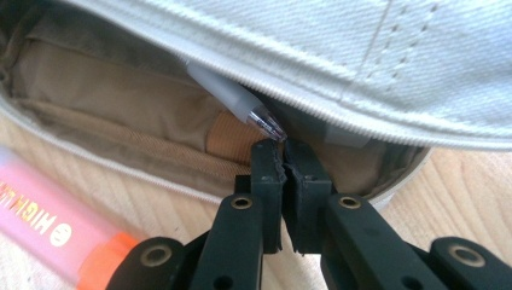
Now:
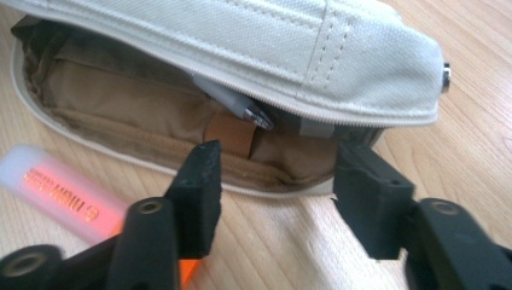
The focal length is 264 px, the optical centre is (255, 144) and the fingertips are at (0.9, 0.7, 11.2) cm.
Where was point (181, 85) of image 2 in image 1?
[180, 76]
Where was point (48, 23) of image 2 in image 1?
out of view
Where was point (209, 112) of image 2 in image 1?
[213, 111]
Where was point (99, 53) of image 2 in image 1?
[82, 34]
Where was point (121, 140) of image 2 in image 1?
[104, 142]
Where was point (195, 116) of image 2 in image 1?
[196, 115]
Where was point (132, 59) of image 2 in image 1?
[120, 42]
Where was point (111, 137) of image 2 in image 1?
[92, 137]
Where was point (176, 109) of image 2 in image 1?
[174, 105]
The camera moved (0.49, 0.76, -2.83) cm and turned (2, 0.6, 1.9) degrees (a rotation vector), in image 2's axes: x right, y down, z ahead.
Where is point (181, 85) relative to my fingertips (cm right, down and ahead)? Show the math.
Match in image 1: (180, 76)
Lens distortion: small
Corrected for the turn = (180, 76) rotated by (-2, -0.6, -1.9) degrees = (176, 88)
Shift in x = 176 − 181 = -5 px, too small to triangulate
Depth ≈ 16.0 cm
Right of the camera = (x − centre x) × depth / focal length = (181 − 255) × 16.0 / 264 = -4.5 cm
Down from the camera = (y − centre y) × depth / focal length = (85 − 144) × 16.0 / 264 = -3.6 cm
Offset = (right, down, depth) − fingertips = (-4.5, -3.6, 16.0) − (0.9, 0.7, 11.2) = (-5.4, -4.3, 4.8) cm
If I closed now, would that point be between the fingertips? no
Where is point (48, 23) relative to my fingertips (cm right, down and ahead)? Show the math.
Match in image 1: out of view, so can't triangulate
Depth ≈ 16.9 cm
Right of the camera ≈ -13.4 cm
Down from the camera ≈ -7.9 cm
Offset = (right, down, depth) − fingertips = (-13.4, -7.9, 16.9) − (0.9, 0.7, 11.2) = (-14.3, -8.6, 5.7) cm
If I closed now, would that point be between the fingertips? no
